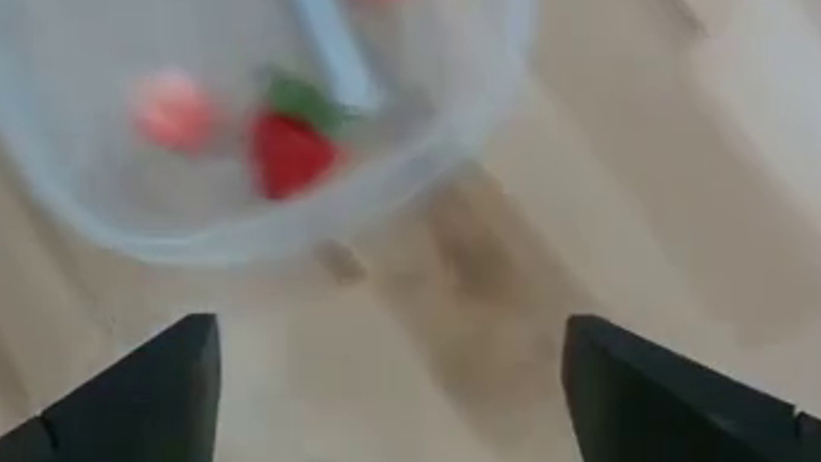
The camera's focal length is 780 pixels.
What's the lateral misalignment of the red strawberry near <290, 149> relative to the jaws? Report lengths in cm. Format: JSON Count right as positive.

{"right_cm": -2.6}

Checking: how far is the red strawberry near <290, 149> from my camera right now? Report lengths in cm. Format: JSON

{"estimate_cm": 24.6}

